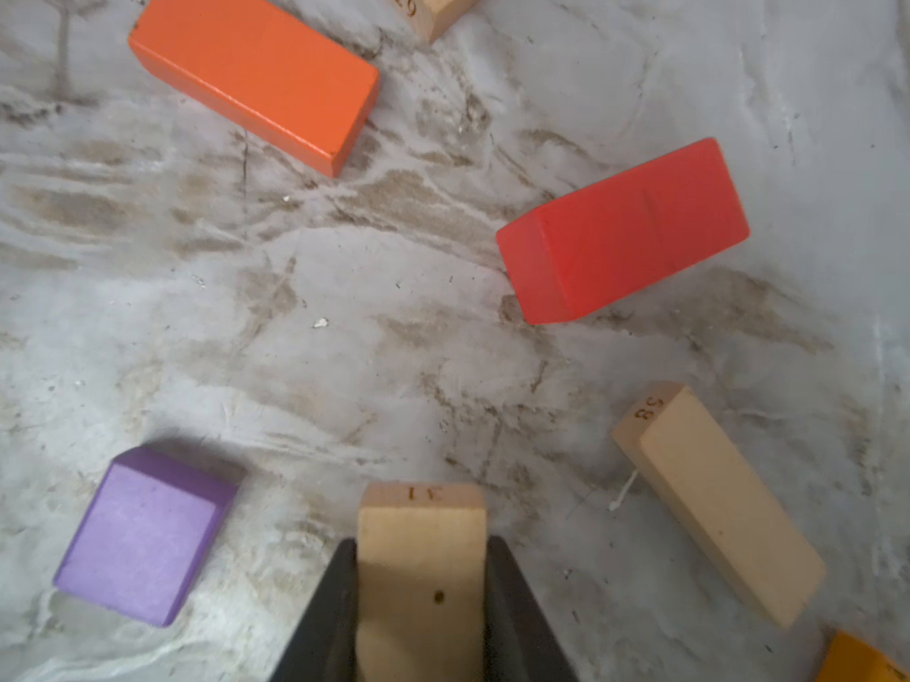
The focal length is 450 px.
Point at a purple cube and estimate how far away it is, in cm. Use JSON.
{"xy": [145, 533], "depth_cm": 10.8}
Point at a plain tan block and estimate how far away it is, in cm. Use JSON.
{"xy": [420, 512], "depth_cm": 8.5}
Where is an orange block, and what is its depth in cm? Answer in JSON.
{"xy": [254, 60], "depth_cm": 12.0}
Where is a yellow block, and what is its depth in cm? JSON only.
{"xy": [868, 677], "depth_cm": 14.2}
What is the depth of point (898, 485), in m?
0.164
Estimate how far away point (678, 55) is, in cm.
16.0
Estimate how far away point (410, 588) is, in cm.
8.2
